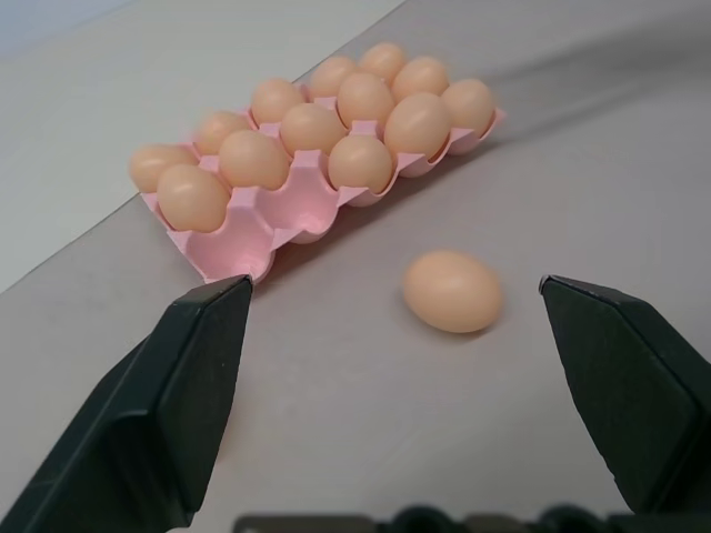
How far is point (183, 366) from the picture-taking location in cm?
6.4

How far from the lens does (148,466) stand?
2.43 inches

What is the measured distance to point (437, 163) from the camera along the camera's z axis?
30.5 cm

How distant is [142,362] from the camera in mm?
64

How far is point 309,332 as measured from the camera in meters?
0.225

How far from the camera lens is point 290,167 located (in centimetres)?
26.3

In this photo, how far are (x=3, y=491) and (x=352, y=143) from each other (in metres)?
0.237

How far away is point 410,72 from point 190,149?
0.163 meters

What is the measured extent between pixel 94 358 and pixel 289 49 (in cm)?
35.9

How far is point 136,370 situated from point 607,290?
0.085 m

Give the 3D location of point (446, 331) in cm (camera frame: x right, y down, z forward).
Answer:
(4.4, 3.0, 21.5)

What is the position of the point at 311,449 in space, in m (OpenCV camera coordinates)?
(-0.019, 0.077, 0.187)

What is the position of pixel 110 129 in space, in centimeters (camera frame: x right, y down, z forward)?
(-21.5, -12.3, 37.8)

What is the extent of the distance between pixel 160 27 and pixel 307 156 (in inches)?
15.49

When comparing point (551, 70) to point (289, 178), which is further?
point (551, 70)

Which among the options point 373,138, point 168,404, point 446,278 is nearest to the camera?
point 168,404

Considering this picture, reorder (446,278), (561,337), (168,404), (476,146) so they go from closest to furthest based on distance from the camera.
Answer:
(168,404), (561,337), (446,278), (476,146)

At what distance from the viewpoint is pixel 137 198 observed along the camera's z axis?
313 mm

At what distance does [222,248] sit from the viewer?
24.9 centimetres

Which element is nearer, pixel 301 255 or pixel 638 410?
pixel 638 410

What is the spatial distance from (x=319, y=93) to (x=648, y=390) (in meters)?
0.300

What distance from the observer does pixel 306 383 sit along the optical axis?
0.207 meters

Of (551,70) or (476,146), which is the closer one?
(476,146)
